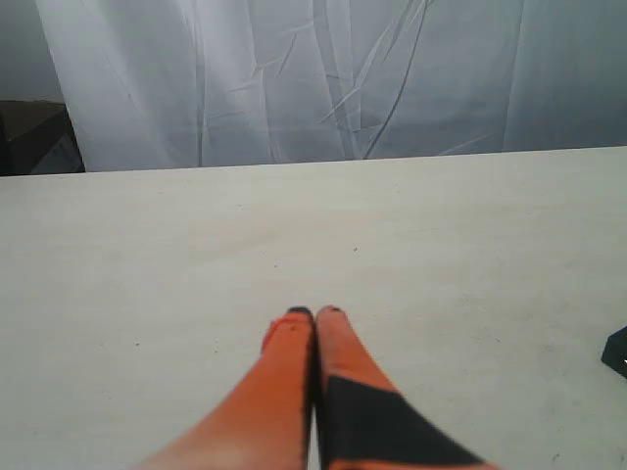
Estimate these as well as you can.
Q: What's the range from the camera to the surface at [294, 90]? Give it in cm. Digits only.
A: 79.4
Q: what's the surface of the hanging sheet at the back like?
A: wrinkled, with creases and folds
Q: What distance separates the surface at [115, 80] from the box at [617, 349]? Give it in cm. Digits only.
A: 73.2
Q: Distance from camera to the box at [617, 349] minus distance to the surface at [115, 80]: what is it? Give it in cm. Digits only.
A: -40.7
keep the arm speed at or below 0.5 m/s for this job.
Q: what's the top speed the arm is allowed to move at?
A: the arm can go up to 0.5 m/s.
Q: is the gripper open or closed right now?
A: it looks closed, with the two fingers right up against each other.
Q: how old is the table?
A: can't tell from the photo
